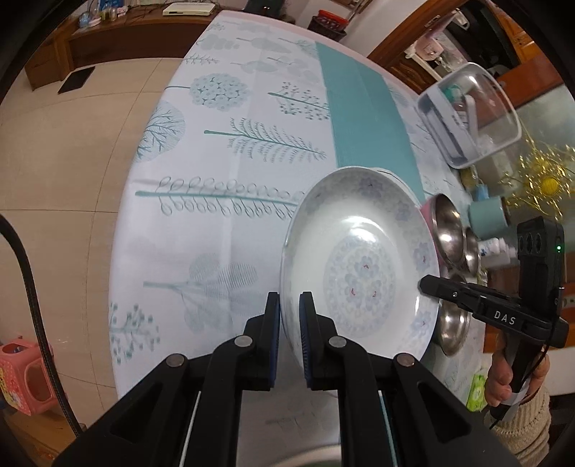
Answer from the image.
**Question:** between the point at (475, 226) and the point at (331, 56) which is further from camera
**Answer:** the point at (475, 226)

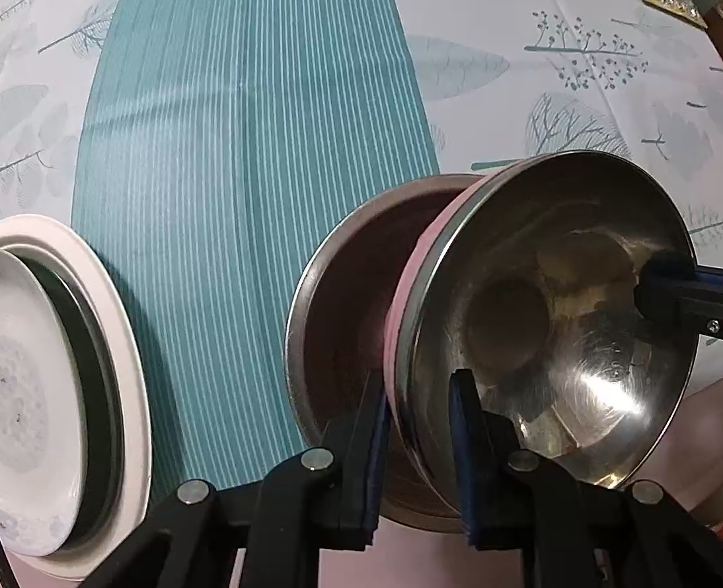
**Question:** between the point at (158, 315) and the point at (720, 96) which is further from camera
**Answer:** the point at (720, 96)

